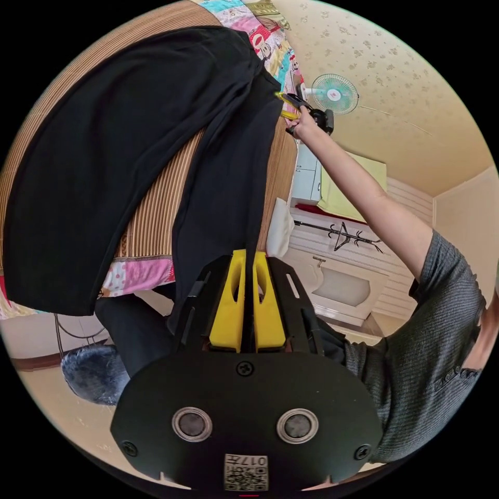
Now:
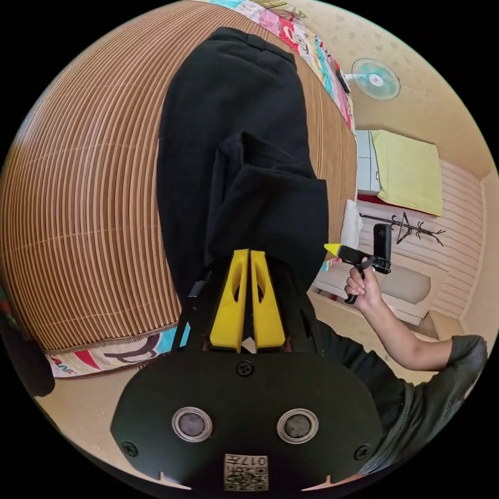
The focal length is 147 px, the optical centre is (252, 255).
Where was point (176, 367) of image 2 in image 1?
on the gripper
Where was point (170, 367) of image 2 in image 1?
on the gripper
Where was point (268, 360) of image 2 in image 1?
on the gripper
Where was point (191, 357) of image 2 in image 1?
on the gripper
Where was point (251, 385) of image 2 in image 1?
on the gripper
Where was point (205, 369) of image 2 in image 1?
on the gripper
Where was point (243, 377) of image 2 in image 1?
on the gripper
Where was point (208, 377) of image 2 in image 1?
on the gripper
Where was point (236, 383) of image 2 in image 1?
on the gripper
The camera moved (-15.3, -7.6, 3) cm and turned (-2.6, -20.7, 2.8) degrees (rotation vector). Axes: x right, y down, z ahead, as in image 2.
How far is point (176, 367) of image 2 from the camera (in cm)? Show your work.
In image 1: it moves with the camera, so can't triangulate
Depth ≈ 4.3 cm
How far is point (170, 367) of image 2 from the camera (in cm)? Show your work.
In image 1: it moves with the camera, so can't triangulate
Depth ≈ 4.3 cm
